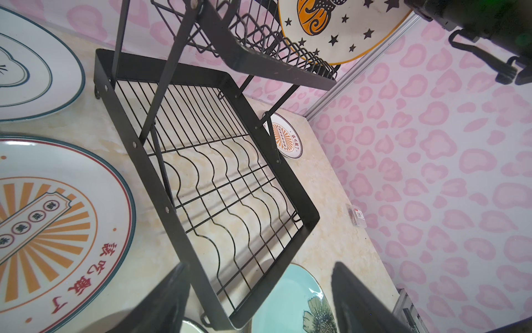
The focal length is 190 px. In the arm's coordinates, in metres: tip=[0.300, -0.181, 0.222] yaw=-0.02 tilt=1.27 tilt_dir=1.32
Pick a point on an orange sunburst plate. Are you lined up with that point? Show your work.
Orange sunburst plate: at (58, 230)
Spot straight below the gripper: (149, 315)
Error right in the picture ≈ -0.120 m
Error up in the picture ≈ 0.066 m
Picture right, in the arm's axes = (cos(yaw), sin(yaw)) = (cos(-0.02), sin(-0.02)) = (1.000, -0.020)
Picture up, in the arm's axes = (-sin(yaw), cos(yaw)) = (0.020, 1.000)
Move = error right * picture right + error up * picture up = -0.120 * (1.000, -0.020) + 0.066 * (0.020, 1.000) = (-0.119, 0.068) m
New position = tip + move = (0.300, -0.181) + (-0.119, 0.068) = (0.181, -0.113) m
Distance to move = sqrt((-0.119)^2 + 0.068^2) = 0.137 m
Lined up (within 0.02 m)? 0.137 >= 0.02, so no
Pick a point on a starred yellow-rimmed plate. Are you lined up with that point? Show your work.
Starred yellow-rimmed plate: at (345, 31)
Spot straight below the gripper: (149, 315)
Error right in the picture ≈ 0.106 m
Error up in the picture ≈ 0.325 m
Picture right, in the arm's axes = (cos(yaw), sin(yaw)) = (cos(-0.02), sin(-0.02)) = (1.000, -0.020)
Picture up, in the arm's axes = (-sin(yaw), cos(yaw)) = (0.020, 1.000)
Move = error right * picture right + error up * picture up = 0.106 * (1.000, -0.020) + 0.325 * (0.020, 1.000) = (0.113, 0.323) m
New position = tip + move = (0.300, -0.181) + (0.113, 0.323) = (0.413, 0.142) m
Distance to move = sqrt(0.113^2 + 0.323^2) = 0.342 m
Lined up (within 0.02 m)? 0.342 >= 0.02, so no
